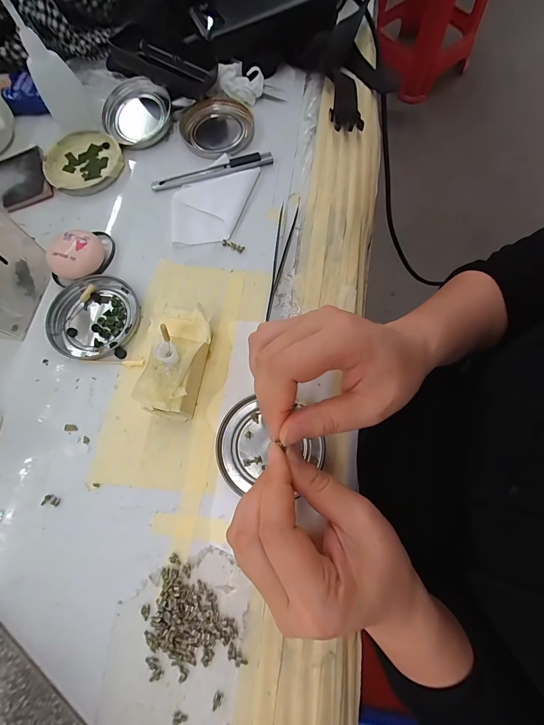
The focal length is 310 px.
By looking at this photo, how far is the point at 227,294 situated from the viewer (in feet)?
0.919

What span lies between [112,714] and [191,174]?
1.427 feet

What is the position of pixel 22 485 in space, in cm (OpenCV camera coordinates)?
(-19.3, 9.5, 23.9)

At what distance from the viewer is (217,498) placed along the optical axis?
230mm

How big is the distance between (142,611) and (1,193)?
1.334 ft

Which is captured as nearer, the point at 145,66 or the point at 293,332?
the point at 293,332

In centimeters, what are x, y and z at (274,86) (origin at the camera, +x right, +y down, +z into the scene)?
(0.3, -31.0, 34.8)

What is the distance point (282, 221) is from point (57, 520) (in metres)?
0.314

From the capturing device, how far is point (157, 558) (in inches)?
8.67

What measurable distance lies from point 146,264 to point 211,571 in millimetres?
266

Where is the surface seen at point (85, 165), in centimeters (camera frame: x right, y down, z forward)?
(-20.0, -21.2, 33.4)

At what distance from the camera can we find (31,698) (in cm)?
18.8

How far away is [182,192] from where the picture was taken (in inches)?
12.31

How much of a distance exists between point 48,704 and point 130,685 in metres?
0.047

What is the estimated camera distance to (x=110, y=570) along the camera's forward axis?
0.723 feet

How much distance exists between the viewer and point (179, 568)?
0.217 meters

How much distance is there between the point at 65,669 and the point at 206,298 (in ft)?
0.919

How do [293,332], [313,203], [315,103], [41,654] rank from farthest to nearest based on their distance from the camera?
[315,103]
[313,203]
[41,654]
[293,332]

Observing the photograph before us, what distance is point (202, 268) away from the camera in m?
0.288

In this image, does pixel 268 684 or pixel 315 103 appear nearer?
pixel 268 684

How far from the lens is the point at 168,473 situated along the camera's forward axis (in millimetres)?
237

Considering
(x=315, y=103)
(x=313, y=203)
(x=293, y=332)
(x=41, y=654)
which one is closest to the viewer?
(x=293, y=332)

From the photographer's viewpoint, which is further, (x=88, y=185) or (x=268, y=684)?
(x=88, y=185)
